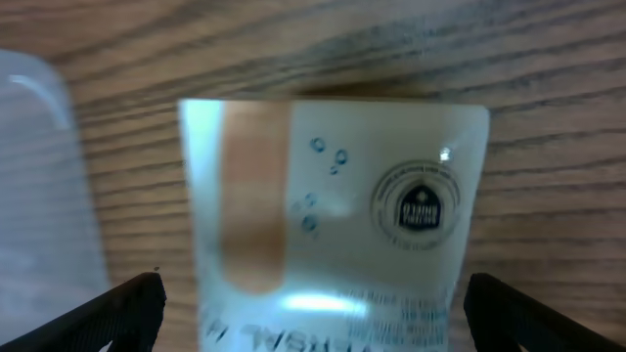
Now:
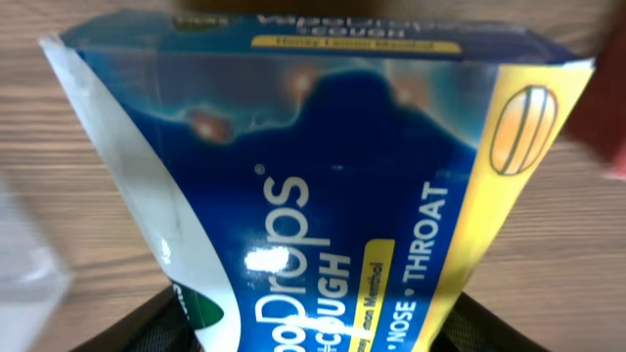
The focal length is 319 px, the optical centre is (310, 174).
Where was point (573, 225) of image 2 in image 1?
out of view
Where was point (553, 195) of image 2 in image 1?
out of view
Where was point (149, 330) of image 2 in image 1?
on the gripper
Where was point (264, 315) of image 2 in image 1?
out of view
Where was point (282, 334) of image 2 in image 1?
out of view
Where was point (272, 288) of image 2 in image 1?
out of view
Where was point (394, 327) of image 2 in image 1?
out of view
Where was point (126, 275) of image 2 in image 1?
out of view
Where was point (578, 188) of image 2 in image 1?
out of view
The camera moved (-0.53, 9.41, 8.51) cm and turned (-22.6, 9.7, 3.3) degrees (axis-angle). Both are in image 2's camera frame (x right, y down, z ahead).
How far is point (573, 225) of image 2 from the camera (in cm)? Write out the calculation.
Match in image 1: out of view, so can't triangulate
Depth by eye: about 13.9 cm
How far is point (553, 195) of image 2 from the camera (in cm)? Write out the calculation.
Match in image 1: out of view, so can't triangulate
Depth by eye: about 12.9 cm
